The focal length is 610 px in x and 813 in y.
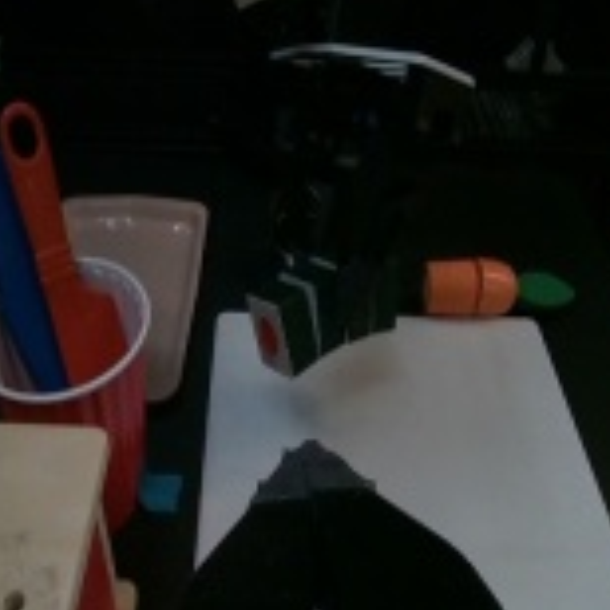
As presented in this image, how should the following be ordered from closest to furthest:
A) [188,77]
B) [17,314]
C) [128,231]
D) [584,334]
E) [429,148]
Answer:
[17,314] → [584,334] → [128,231] → [429,148] → [188,77]

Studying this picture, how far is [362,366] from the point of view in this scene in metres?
0.469

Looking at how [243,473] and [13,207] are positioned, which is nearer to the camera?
[13,207]

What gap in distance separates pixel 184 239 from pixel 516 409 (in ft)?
1.045

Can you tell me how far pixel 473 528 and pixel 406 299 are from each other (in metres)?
0.188

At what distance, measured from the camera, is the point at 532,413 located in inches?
17.46

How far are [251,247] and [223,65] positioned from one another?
0.334 metres

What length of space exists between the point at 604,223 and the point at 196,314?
40.5 centimetres

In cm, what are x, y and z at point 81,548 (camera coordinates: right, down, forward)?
(-9.1, 7.4, 23.8)

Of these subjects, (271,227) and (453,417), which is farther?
(271,227)

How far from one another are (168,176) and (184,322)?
20.3 cm

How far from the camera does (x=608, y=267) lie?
0.570 m

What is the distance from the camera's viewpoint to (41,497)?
0.252 metres

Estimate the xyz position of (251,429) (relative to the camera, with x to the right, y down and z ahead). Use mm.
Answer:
(-38, 66, 424)

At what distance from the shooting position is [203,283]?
53.9cm

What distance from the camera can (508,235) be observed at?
1.965 ft

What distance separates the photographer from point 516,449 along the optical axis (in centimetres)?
42.0

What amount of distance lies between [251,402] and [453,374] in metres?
0.155

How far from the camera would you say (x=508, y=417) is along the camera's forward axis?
1.442 ft

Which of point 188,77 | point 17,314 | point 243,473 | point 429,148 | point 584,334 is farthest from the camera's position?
point 188,77

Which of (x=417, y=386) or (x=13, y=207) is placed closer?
(x=13, y=207)

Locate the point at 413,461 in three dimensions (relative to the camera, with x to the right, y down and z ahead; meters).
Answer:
(0.073, 0.080, 0.409)

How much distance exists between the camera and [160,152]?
0.690 metres
